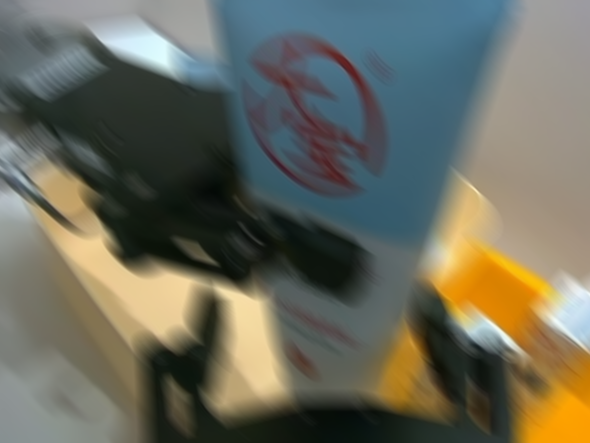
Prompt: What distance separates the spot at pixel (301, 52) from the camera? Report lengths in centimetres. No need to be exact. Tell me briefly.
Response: 11 centimetres from the camera.

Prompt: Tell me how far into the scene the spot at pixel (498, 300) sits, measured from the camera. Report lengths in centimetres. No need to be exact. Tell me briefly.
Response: 40 centimetres, roughly.

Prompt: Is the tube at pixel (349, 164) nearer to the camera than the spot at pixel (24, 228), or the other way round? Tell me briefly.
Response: The nearer one is the tube at pixel (349, 164).

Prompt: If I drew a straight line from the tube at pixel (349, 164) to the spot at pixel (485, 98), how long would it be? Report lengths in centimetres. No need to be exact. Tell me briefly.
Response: They're about 38 centimetres apart.

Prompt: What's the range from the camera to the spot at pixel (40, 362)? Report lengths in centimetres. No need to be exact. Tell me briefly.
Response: It's about 33 centimetres away.

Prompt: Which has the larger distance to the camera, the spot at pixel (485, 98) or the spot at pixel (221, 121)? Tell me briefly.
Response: The more distant is the spot at pixel (485, 98).

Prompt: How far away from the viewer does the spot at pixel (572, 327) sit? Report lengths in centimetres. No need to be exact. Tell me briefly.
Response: The spot at pixel (572, 327) sits about 30 centimetres away.

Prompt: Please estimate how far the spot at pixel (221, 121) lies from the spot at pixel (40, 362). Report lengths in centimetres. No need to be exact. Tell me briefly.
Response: approx 26 centimetres

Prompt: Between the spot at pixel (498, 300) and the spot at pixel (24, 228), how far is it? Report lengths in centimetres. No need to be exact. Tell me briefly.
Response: 42 centimetres

